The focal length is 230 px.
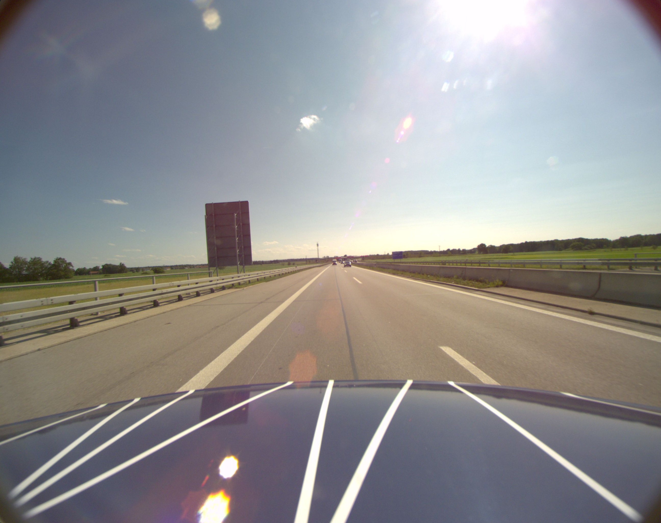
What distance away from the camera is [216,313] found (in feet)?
26.4

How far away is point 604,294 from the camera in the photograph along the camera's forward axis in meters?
6.74

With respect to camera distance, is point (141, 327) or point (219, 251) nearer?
point (141, 327)

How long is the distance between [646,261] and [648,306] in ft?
55.2

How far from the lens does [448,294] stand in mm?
10457

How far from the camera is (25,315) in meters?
4.87

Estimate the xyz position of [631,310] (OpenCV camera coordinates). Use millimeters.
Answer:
(7744, 1202, 5992)

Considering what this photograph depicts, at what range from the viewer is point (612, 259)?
1759 cm

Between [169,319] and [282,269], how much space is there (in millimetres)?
21974

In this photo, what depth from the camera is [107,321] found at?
22.7 feet

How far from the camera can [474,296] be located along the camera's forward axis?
971cm

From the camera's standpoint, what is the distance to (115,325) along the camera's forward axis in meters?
6.48

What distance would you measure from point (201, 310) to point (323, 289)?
668cm

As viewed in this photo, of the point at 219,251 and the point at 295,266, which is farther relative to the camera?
the point at 295,266

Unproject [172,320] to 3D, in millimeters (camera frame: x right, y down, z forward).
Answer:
(-4942, 1741, 7214)

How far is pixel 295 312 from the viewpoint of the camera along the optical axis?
7.69 m

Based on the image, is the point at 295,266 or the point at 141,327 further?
the point at 295,266

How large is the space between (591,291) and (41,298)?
73.2 meters

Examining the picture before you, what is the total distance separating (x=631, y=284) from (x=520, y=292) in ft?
10.5

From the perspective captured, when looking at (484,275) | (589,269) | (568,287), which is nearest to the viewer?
(568,287)

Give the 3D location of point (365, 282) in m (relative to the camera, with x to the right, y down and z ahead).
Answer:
(2.59, 1.37, 17.75)

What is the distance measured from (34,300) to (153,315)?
6100 cm

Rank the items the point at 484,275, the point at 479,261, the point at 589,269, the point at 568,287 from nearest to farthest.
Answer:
1. the point at 568,287
2. the point at 484,275
3. the point at 589,269
4. the point at 479,261
